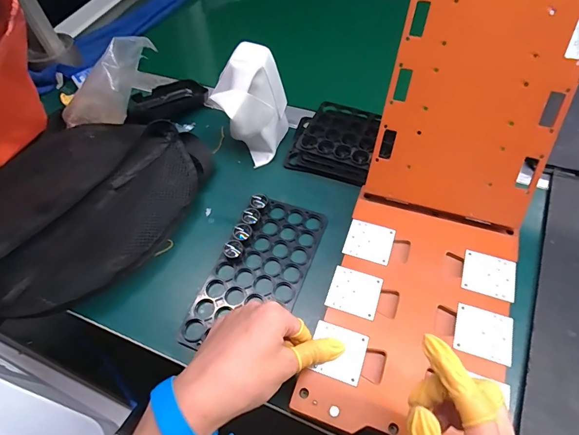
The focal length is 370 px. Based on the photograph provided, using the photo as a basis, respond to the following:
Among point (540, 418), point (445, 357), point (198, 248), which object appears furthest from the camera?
point (198, 248)

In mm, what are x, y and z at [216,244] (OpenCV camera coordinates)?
(-89, 32, 446)

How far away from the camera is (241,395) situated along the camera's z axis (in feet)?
0.878

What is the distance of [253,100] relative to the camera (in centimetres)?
44.0

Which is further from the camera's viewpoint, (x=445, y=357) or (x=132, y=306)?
(x=132, y=306)

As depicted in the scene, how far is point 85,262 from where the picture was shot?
0.412 m

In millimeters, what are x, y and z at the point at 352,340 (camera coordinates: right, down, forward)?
(57, 112, 335)

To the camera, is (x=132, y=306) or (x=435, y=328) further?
(x=132, y=306)

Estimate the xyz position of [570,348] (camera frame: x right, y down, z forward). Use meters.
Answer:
(0.265, 0.124, 0.345)

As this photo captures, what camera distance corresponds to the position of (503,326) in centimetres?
33.1

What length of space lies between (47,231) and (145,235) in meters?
0.118

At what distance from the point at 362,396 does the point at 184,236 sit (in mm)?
263

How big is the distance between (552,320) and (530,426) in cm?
10.9

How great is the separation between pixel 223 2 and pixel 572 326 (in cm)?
92.5

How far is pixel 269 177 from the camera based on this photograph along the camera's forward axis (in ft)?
1.626

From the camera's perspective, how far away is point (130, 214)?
43.3cm

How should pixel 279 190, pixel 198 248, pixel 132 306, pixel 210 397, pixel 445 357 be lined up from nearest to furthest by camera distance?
pixel 445 357
pixel 210 397
pixel 132 306
pixel 198 248
pixel 279 190

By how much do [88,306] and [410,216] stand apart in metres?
0.352

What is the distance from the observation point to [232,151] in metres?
0.515

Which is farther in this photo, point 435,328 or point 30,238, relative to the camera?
point 30,238

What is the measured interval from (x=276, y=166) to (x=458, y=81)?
24.3 cm

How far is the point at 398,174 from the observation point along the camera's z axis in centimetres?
39.4

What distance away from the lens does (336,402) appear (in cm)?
30.7
